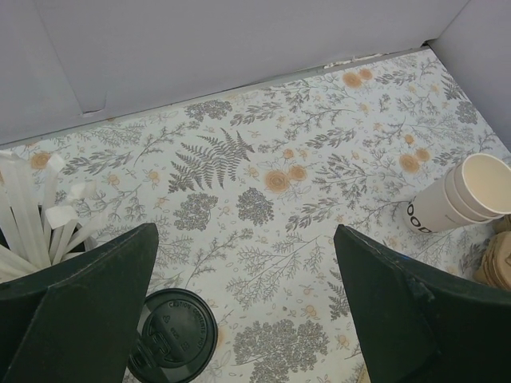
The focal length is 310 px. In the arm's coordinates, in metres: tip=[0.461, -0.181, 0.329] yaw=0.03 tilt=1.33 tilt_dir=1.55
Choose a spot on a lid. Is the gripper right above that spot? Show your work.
Lid: pixel (172, 350)
Spot straight below the gripper: (202, 304)
Error right in the image: about -0.031 m
Error up in the image: about -0.054 m
Image right, in the arm's axes = (cos(yaw), sin(yaw)) = (cos(0.03), sin(0.03)) = (1.000, 0.030)
Image up, in the arm's axes = (-sin(yaw), cos(yaw)) = (-0.030, 1.000)
Move = error right * image right + error up * image up = -0.031 * (1.000, 0.030) + (-0.054) * (-0.030, 1.000) = (-0.029, -0.055) m
Target = tip + move = (0.461, -0.181) + (-0.029, -0.055) = (0.432, -0.236) m
Distance to move = sqrt((-0.029)^2 + (-0.055)^2) = 0.062 m
Lined up (within 0.02 m)? 0.062 >= 0.02, so no
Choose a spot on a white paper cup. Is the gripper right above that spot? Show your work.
White paper cup: pixel (481, 177)
Spot straight below the gripper: (202, 304)
Error right in the image: about 0.351 m
Error up in the image: about 0.155 m
Image right, in the arm's axes = (cos(yaw), sin(yaw)) = (cos(0.03), sin(0.03)) = (1.000, 0.030)
Image up, in the arm's axes = (-sin(yaw), cos(yaw)) = (-0.030, 1.000)
Move = error right * image right + error up * image up = 0.351 * (1.000, 0.030) + 0.155 * (-0.030, 1.000) = (0.346, 0.166) m
Target = tip + move = (0.461, -0.181) + (0.346, 0.166) = (0.807, -0.015) m
Distance to move = sqrt(0.346^2 + 0.166^2) = 0.384 m
Lined up (within 0.02 m)? 0.384 >= 0.02, so no
